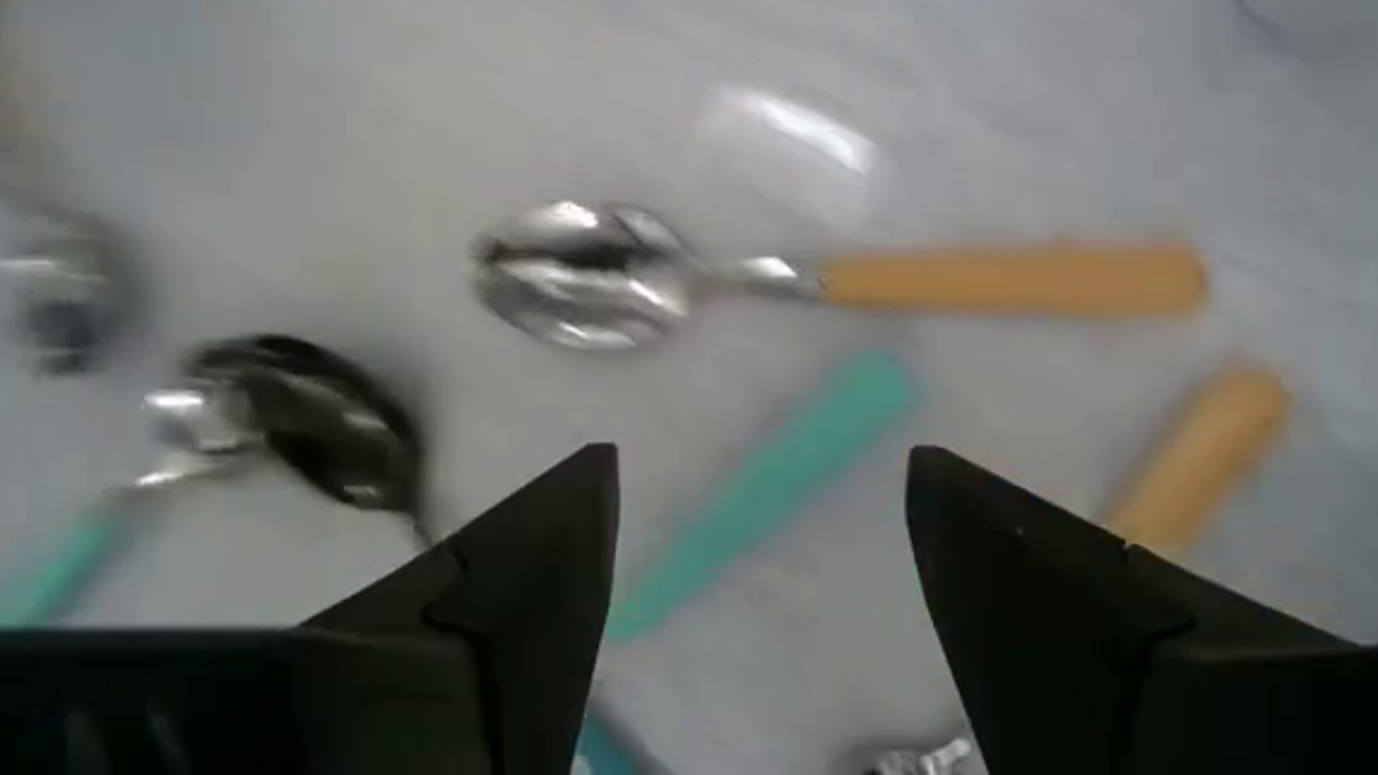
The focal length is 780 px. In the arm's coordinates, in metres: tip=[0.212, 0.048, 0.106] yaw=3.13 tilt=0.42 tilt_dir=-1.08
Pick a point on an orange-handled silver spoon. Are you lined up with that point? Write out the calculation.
Orange-handled silver spoon: pixel (828, 280)
Spot straight below the gripper: (817, 414)
Offset right in the image ≈ 0.003 m
Offset up in the image ≈ 0.038 m
Image right, in the arm's axes = (cos(yaw), sin(yaw)) = (cos(3.13), sin(3.13)) = (-1.000, 0.012)
Image up, in the arm's axes = (-sin(yaw), cos(yaw)) = (-0.012, -1.000)
Move = offset right × image right + offset up × image up = 0.003 × (-1.000, 0.012) + 0.038 × (-0.012, -1.000) = (-0.003, -0.038) m
Target = tip + move = (0.212, 0.048) + (-0.003, -0.038) = (0.209, 0.010) m
Distance to move = √((-0.003)² + (-0.038)²) = 0.038 m
Lined up (within 0.02 m)? 0.038 ≥ 0.02, so no
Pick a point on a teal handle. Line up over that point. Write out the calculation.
Teal handle: pixel (768, 487)
Spot straight below the gripper: (817, 414)
Offset right in the image ≈ -0.014 m
Offset up in the image ≈ -0.021 m
Image right, in the arm's axes = (cos(yaw), sin(yaw)) = (cos(3.13), sin(3.13)) = (-1.000, 0.012)
Image up, in the arm's axes = (-sin(yaw), cos(yaw)) = (-0.012, -1.000)
Move = offset right × image right + offset up × image up = -0.014 × (-1.000, 0.012) + (-0.021) × (-0.012, -1.000) = (0.014, 0.021) m
Target = tip + move = (0.212, 0.048) + (0.014, 0.021) = (0.226, 0.069) m
Distance to move = √(0.014² + 0.021²) = 0.025 m
Already lined up (within 0.02 m)? 0.025 ≥ 0.02, so no
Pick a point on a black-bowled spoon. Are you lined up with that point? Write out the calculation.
Black-bowled spoon: pixel (311, 424)
Spot straight below the gripper: (817, 414)
Offset right in the image ≈ -0.159 m
Offset up in the image ≈ -0.006 m
Image right, in the arm's axes = (cos(yaw), sin(yaw)) = (cos(3.13), sin(3.13)) = (-1.000, 0.012)
Image up, in the arm's axes = (-sin(yaw), cos(yaw)) = (-0.012, -1.000)
Move = offset right × image right + offset up × image up = -0.159 × (-1.000, 0.012) + (-0.006) × (-0.012, -1.000) = (0.159, 0.004) m
Target = tip + move = (0.212, 0.048) + (0.159, 0.004) = (0.371, 0.052) m
Distance to move = √(0.159² + 0.004²) = 0.159 m
Lined up (within 0.02 m)? 0.159 ≥ 0.02, so no
